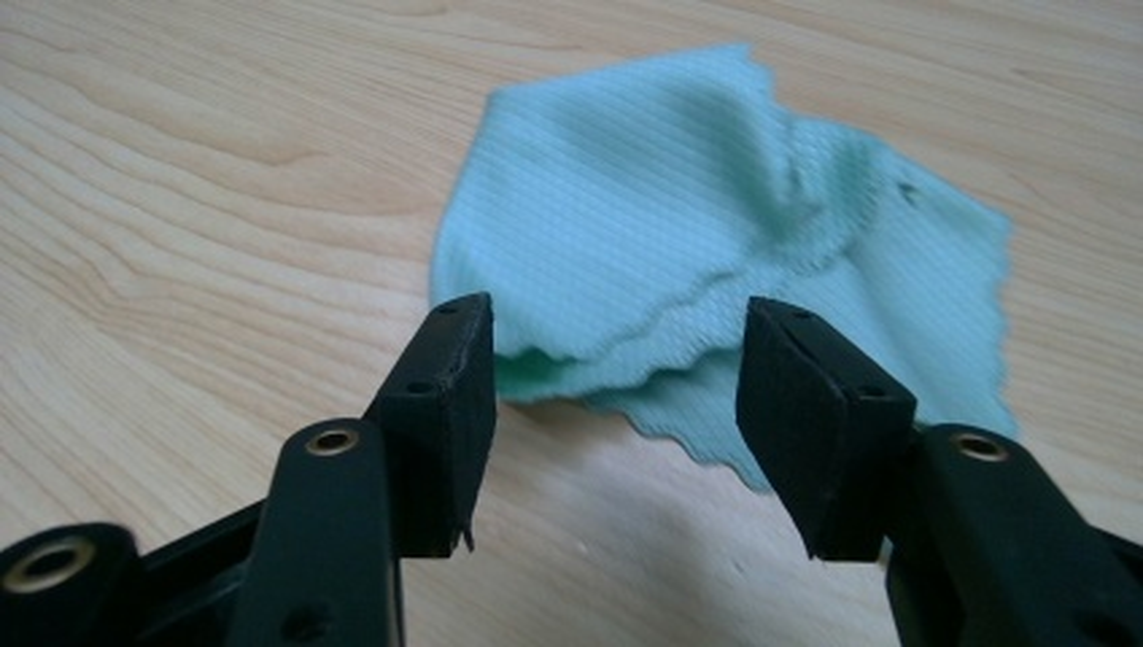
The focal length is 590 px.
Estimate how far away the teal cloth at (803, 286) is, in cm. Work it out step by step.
Actual span: about 14.4 cm
Edge pixels: (468, 166), (1001, 357)
Apparent span = sqrt((1001 - 468)^2 + (357 - 166)^2) = 566 px
Depth = focal length * actual span / apparent span = 590 * 14.4 / 566 = 15.0 cm
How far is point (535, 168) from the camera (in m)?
0.152
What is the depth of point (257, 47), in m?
0.238
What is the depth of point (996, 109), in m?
0.207
